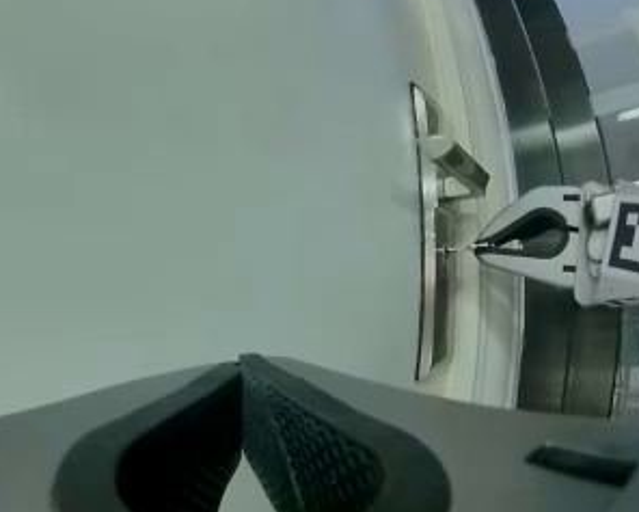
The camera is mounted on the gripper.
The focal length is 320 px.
The spot at (497,312) to the spot at (391,219), how far? Use inches. Around 8.8 in.
How much is the distance from the spot at (255,504) to the spot at (447,156)? Use inches. 11.5 in or so.
Judging from the image, how far is the spot at (538,204) from the spot at (445,31)? Use inches. The distance is about 12.5 in.
Find how much deeper the spot at (538,204) is than the spot at (255,504) in this image. Use inches. Roughly 4.4 in farther from the camera.
